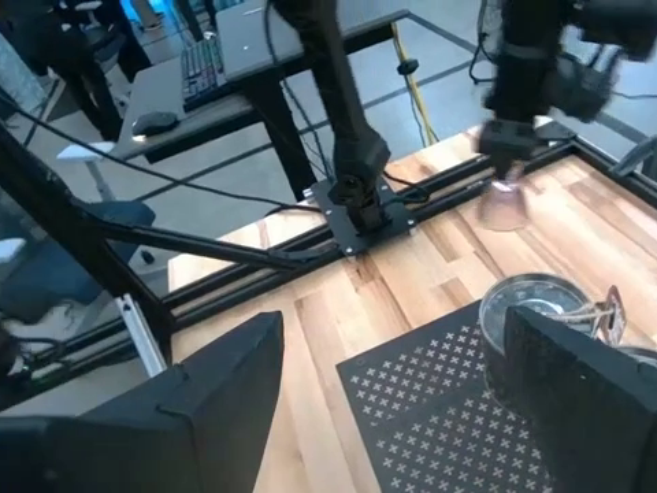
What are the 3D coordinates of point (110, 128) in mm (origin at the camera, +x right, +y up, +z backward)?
(-1640, 894, -3442)

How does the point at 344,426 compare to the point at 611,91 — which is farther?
the point at 344,426

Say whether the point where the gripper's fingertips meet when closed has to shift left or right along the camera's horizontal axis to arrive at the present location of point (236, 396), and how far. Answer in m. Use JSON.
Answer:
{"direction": "left", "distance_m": 0.033}

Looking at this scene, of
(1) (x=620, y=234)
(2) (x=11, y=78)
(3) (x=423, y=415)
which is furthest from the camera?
(2) (x=11, y=78)

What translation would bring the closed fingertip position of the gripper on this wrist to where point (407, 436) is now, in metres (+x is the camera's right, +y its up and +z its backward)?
(0.046, -0.134, -0.244)

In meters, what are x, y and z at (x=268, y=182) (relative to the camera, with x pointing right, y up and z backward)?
(-0.326, 0.355, -2.501)

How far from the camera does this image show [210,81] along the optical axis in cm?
120.8

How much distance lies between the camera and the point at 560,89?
0.414 meters

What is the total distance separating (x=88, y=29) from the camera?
329.4cm

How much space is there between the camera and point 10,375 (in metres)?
0.694

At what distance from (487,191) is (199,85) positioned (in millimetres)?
932

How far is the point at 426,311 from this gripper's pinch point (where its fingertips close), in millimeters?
505

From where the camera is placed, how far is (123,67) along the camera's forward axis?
356.9 cm

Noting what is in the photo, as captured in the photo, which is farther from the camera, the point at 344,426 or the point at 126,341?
the point at 126,341

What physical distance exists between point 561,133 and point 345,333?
513mm

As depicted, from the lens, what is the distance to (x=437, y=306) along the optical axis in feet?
1.952

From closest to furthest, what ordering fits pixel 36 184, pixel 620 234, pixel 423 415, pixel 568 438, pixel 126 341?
pixel 568 438 < pixel 423 415 < pixel 36 184 < pixel 620 234 < pixel 126 341

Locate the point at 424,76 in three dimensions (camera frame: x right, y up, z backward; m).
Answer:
(0.648, 1.136, -2.915)

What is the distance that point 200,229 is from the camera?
2341mm

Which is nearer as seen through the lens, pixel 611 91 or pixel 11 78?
pixel 611 91

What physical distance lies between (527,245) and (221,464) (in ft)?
2.063

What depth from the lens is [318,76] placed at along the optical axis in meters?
0.537

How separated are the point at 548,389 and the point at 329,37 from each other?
0.497 meters

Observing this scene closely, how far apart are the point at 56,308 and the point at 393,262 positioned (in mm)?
1494

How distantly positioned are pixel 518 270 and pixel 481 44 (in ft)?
7.853

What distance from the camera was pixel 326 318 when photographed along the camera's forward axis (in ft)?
2.101

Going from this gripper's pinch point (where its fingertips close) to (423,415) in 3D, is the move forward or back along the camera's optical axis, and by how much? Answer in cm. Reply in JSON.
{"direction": "forward", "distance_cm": 25.3}
